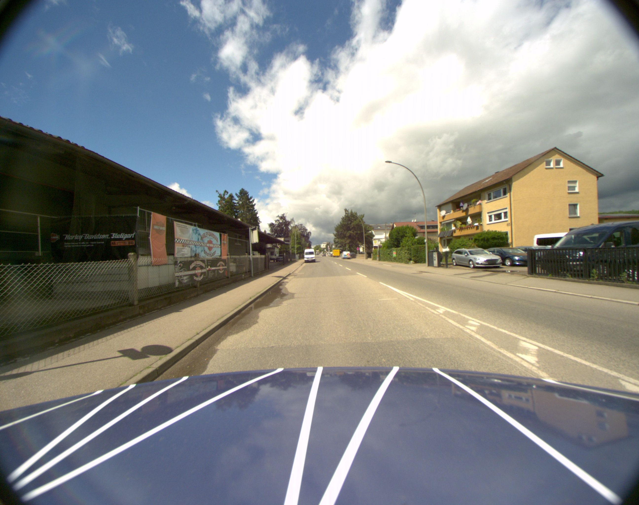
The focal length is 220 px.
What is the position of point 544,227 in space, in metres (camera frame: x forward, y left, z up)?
(25.09, -25.05, 3.06)

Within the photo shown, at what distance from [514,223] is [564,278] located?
779 inches

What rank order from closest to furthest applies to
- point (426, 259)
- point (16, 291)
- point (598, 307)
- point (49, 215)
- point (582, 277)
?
1. point (598, 307)
2. point (16, 291)
3. point (49, 215)
4. point (582, 277)
5. point (426, 259)

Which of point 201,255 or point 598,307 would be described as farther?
point 201,255

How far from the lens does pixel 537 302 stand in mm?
6944

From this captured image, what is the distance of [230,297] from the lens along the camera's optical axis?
8.62 meters

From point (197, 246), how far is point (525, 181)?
33054 millimetres

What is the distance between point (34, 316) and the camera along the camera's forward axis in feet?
18.1

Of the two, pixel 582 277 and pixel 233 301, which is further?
pixel 582 277

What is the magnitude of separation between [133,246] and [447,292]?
10892 mm

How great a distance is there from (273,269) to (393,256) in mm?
16305

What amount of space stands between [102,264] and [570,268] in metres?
17.5

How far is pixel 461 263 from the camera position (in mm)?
18351

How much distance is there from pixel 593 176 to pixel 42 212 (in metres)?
44.9

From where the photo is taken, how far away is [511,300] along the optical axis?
7.21m

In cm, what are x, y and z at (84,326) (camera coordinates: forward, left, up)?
(440, 463, -140)

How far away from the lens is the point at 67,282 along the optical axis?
22.1 feet

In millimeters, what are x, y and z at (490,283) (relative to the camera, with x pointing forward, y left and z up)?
(10880, -8215, -1372)

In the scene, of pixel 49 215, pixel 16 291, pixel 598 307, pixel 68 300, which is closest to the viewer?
pixel 598 307

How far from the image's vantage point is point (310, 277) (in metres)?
16.1

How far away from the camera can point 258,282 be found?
13.0 metres

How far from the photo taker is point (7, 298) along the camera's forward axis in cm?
694
